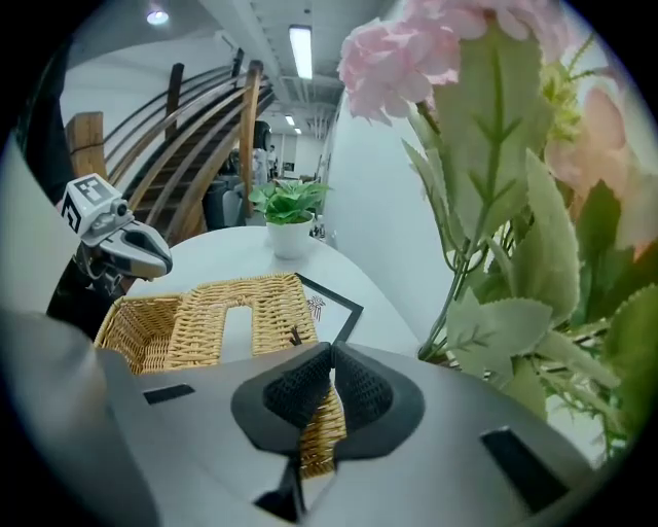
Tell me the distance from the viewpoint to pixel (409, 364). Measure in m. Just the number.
0.066
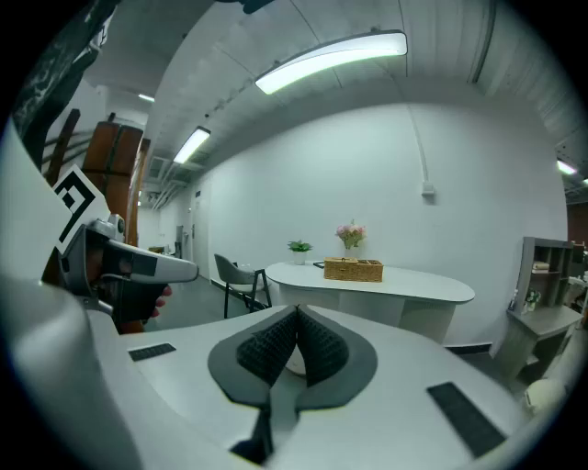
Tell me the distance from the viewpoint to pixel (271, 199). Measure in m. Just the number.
1.559
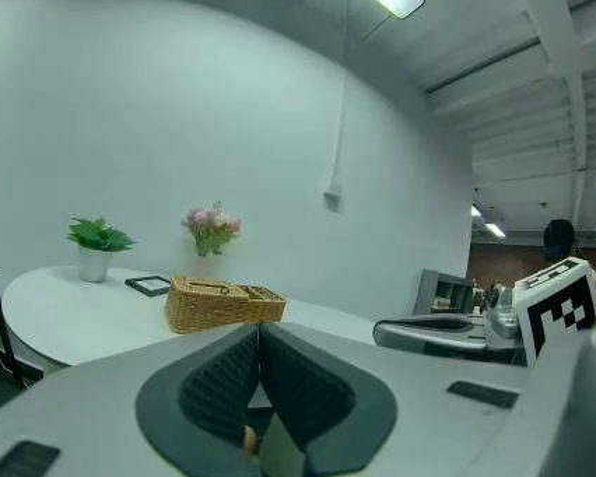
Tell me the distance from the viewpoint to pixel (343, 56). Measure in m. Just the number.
1.206
